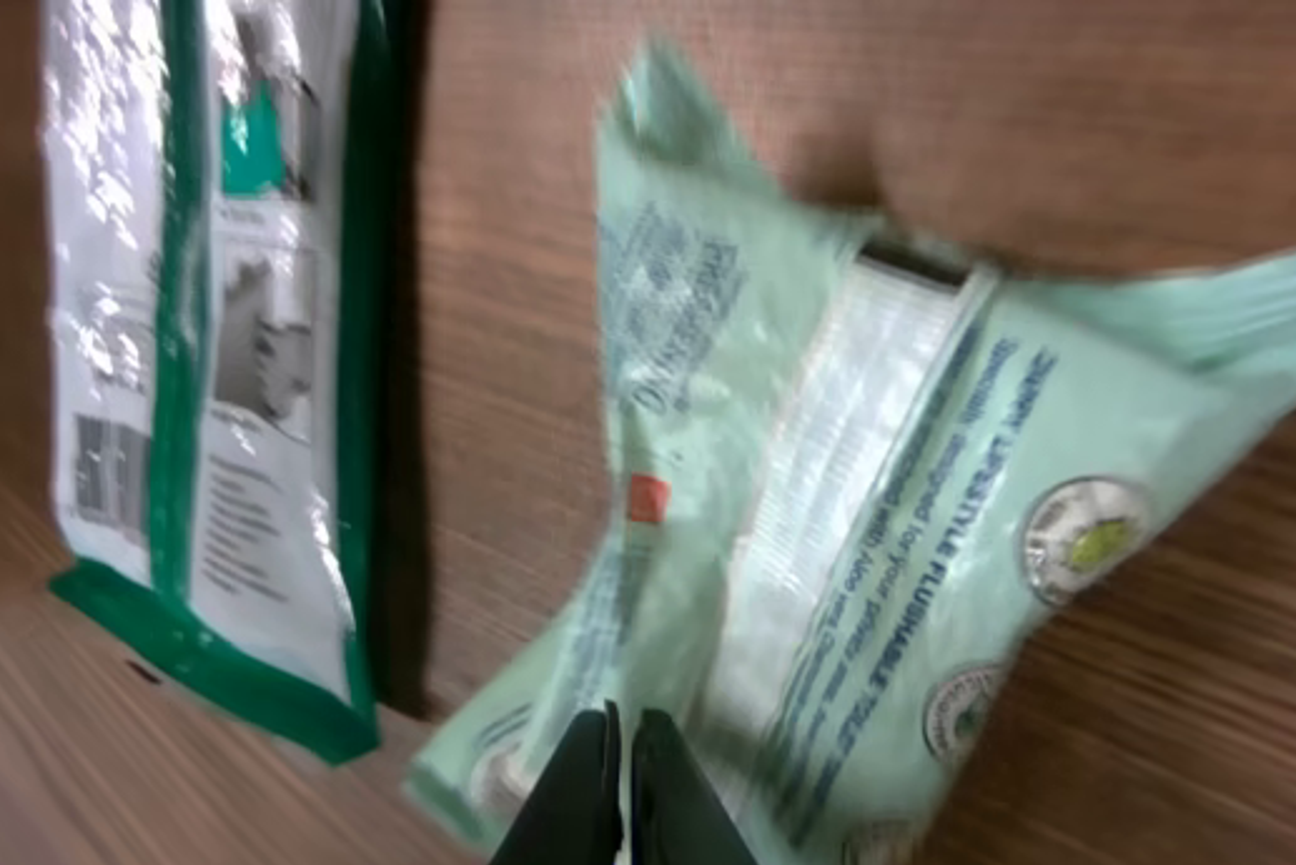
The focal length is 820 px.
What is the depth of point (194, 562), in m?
0.203
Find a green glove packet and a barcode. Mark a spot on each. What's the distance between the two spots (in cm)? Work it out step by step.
Green glove packet: pixel (1086, 389), depth ~ 7.2 cm
Barcode: pixel (111, 447), depth ~ 22.0 cm
Difference in the image plane ~ 18.1 cm
Depth difference = 22.0 - 7.2 = 14.8 cm
Distance = sqrt(difference in the image plane**2 + depth difference**2) = sqrt(18.1**2 + 14.8**2) = 23.4 cm
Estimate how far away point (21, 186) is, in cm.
26.7
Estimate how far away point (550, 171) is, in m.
0.144
